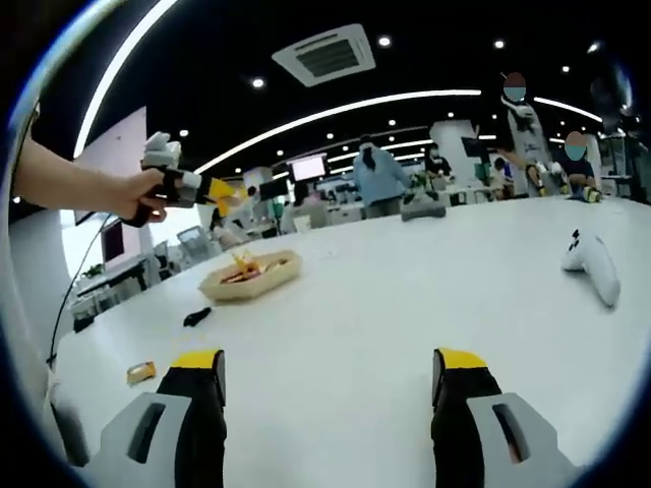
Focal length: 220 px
Input: Range to the point at (309, 263), in inches? Return JSON.
Output: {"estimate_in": 18.1}
Input: what is distance between the point at (395, 260) and the point at (407, 209)
Give it in inches. Return JSON.
Output: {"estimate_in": 17.0}
Input: How far does the camera sit from the point at (407, 209), in inches? Return JSON.
Output: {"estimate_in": 28.2}
Input: How far off is the point at (270, 233) from whoever took this picture, in inches? Return JSON.
Output: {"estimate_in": 149.6}
Input: Is the distance from the camera to the point at (249, 172) greater than the distance to the point at (395, 260)? Return JSON.
Output: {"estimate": true}
Input: How far away does the point at (402, 142) sit from the point where this was shot, in inches? Return JSON.
Output: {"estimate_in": 193.4}
Input: Say the depth of the point at (157, 209). Give it in inches. Return JSON.
Output: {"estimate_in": 10.8}
